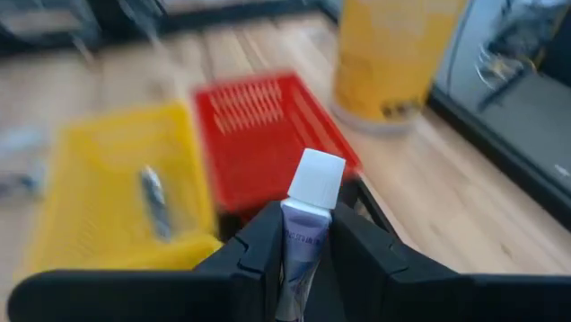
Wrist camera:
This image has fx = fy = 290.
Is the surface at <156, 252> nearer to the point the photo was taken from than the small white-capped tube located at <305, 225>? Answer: No.
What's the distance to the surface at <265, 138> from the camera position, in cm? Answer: Approximately 32.6cm.
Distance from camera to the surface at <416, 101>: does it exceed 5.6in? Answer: Yes.
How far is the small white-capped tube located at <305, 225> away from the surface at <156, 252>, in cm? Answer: They're about 12.7cm apart.
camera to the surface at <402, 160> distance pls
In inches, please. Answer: It's roughly 12.1in from the lens.
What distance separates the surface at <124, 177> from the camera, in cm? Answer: 28.7cm, roughly.
